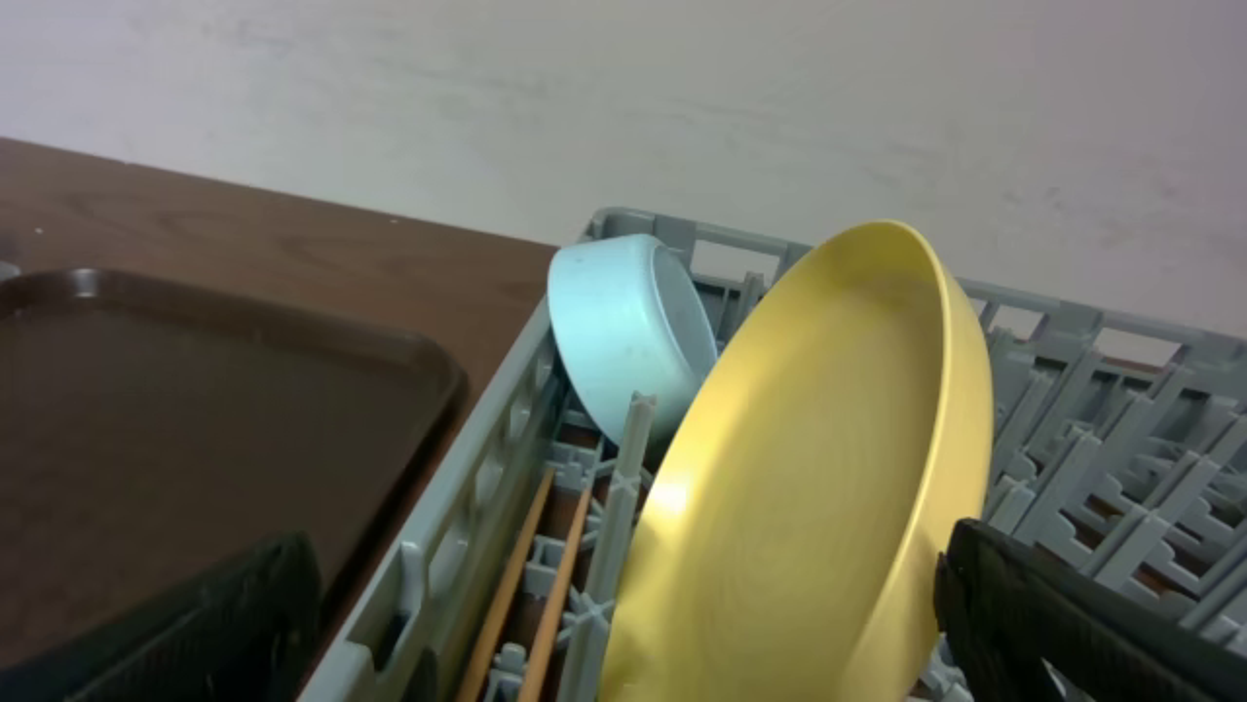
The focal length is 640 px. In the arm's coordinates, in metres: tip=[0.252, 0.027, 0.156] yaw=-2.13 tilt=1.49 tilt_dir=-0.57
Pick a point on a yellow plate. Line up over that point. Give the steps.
Yellow plate: at (819, 468)
Where the gripper would land: below the image
Gap right in the image ≈ 0.073 m
Gap up in the image ≈ 0.093 m
Image right, in the arm's axes = (cos(yaw), sin(yaw)) = (cos(-2.13), sin(-2.13)) = (-0.531, -0.848)
Image up, in the arm's axes = (-sin(yaw), cos(yaw)) = (0.848, -0.531)
Move = gap right * image right + gap up * image up = 0.073 * (-0.531, -0.848) + 0.093 * (0.848, -0.531) = (0.040, -0.111) m
New position = tip + move = (0.252, 0.027) + (0.040, -0.111) = (0.292, -0.084) m
Length of the move = sqrt(0.040^2 + (-0.111)^2) = 0.118 m
Lined up already (within 0.02 m)? 0.118 >= 0.02, so no
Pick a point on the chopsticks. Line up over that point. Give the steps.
Chopsticks: at (560, 585)
Where the gripper would land: below the image
Gap right in the image ≈ -0.005 m
Gap up in the image ≈ 0.123 m
Image right, in the arm's axes = (cos(yaw), sin(yaw)) = (cos(-2.13), sin(-2.13)) = (-0.531, -0.848)
Image up, in the arm's axes = (-sin(yaw), cos(yaw)) = (0.848, -0.531)
Move = gap right * image right + gap up * image up = -0.005 * (-0.531, -0.848) + 0.123 * (0.848, -0.531) = (0.107, -0.061) m
New position = tip + move = (0.252, 0.027) + (0.107, -0.061) = (0.359, -0.034) m
Length of the move = sqrt(0.107^2 + (-0.061)^2) = 0.123 m
Lined up already (within 0.02 m)? 0.123 >= 0.02, so no
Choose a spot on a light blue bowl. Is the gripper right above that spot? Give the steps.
Light blue bowl: at (614, 334)
Where the gripper would land: below the image
Gap right in the image ≈ 0.007 m
Gap up in the image ≈ 0.191 m
Image right, in the arm's axes = (cos(yaw), sin(yaw)) = (cos(-2.13), sin(-2.13)) = (-0.531, -0.848)
Image up, in the arm's axes = (-sin(yaw), cos(yaw)) = (0.848, -0.531)
Move = gap right * image right + gap up * image up = 0.007 * (-0.531, -0.848) + 0.191 * (0.848, -0.531) = (0.158, -0.107) m
New position = tip + move = (0.252, 0.027) + (0.158, -0.107) = (0.410, -0.080) m
Length of the move = sqrt(0.158^2 + (-0.107)^2) = 0.191 m
Lined up (within 0.02 m)? 0.191 >= 0.02, so no
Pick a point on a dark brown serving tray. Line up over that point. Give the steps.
Dark brown serving tray: at (178, 408)
Where the gripper would land: below the image
Gap right in the image ≈ -0.224 m
Gap up in the image ≈ 0.218 m
Image right, in the arm's axes = (cos(yaw), sin(yaw)) = (cos(-2.13), sin(-2.13)) = (-0.531, -0.848)
Image up, in the arm's axes = (-sin(yaw), cos(yaw)) = (0.848, -0.531)
Move = gap right * image right + gap up * image up = -0.224 * (-0.531, -0.848) + 0.218 * (0.848, -0.531) = (0.304, 0.074) m
New position = tip + move = (0.252, 0.027) + (0.304, 0.074) = (0.556, 0.101) m
Length of the move = sqrt(0.304^2 + 0.074^2) = 0.313 m
Lined up already (within 0.02 m)? 0.313 >= 0.02, so no
